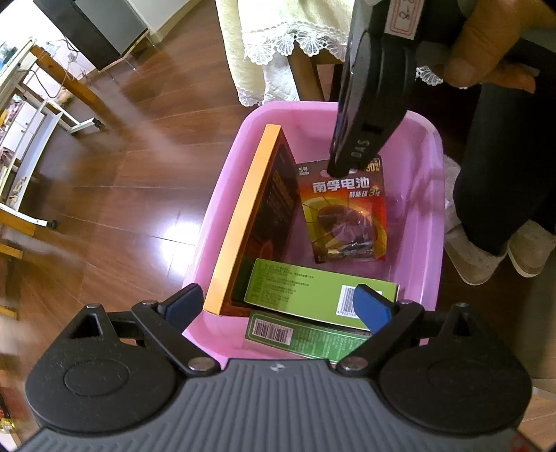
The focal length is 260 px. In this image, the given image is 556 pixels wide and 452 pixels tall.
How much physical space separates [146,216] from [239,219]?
1.945ft

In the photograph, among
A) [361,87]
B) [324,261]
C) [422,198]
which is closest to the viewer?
[361,87]

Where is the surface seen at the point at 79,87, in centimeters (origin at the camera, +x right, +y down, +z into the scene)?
(-128.8, -90.0, 110.6)

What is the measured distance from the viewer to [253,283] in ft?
0.70

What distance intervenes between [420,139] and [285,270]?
15.9 centimetres

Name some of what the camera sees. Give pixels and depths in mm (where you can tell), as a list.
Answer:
- pink plastic bin (428, 194): 160 mm
- orange-edged box (243, 219): 200 mm
- red battery card (344, 215): 240 mm
- pale lace-edged cloth (275, 45)

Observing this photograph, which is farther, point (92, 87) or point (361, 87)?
point (92, 87)

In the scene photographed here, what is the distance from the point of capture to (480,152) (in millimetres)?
257

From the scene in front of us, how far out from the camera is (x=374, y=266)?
263 millimetres

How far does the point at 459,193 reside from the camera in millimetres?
336

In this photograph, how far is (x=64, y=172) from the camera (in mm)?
1014

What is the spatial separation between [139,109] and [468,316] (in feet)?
4.01

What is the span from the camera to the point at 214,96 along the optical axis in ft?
2.54

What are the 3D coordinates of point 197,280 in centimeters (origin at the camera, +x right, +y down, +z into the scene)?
(-6.4, 4.2, 19.3)

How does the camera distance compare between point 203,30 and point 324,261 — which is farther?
point 203,30

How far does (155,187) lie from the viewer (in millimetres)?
702

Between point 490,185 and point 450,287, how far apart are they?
0.23m

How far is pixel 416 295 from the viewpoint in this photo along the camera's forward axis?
14.9 centimetres
